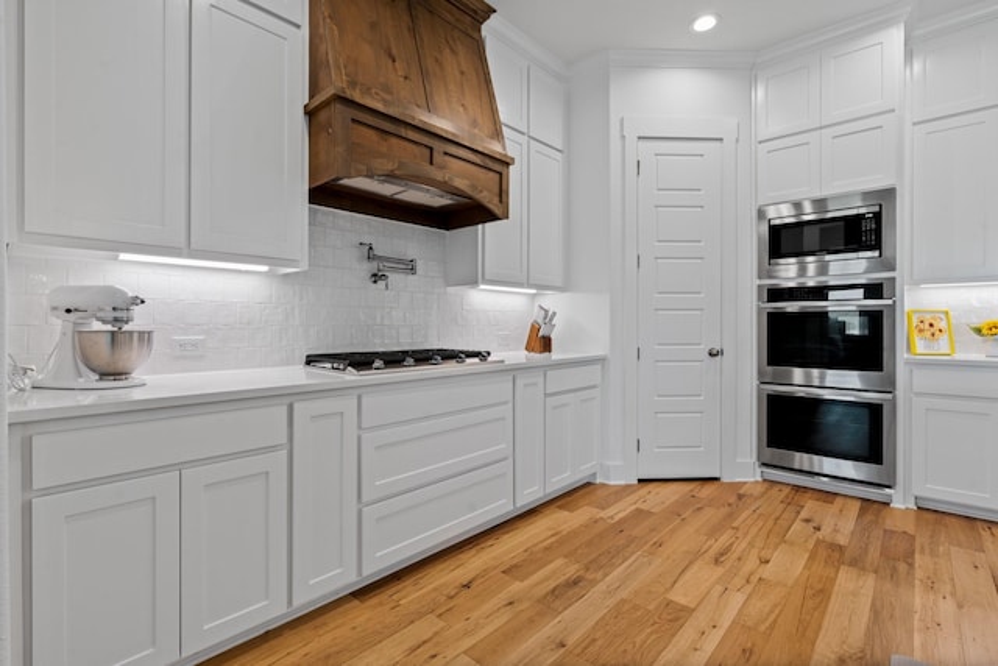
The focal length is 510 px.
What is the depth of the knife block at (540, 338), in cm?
335.4
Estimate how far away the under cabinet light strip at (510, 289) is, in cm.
335.6
